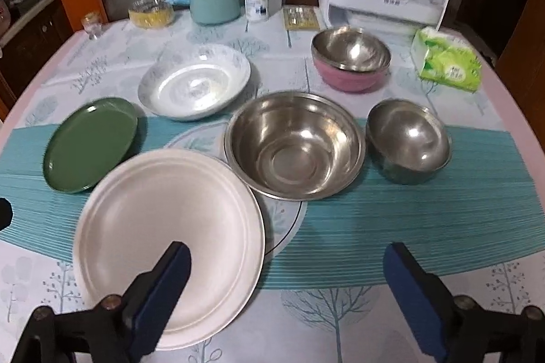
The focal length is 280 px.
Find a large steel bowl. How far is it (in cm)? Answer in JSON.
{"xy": [296, 147], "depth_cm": 34.6}
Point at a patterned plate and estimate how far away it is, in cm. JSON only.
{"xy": [286, 224], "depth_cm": 29.2}
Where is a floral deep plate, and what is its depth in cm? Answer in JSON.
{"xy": [196, 84], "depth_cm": 40.8}
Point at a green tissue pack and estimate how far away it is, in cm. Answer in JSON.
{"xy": [449, 61], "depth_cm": 41.6}
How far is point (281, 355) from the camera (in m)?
0.215
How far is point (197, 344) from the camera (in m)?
0.216
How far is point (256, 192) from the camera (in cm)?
31.0
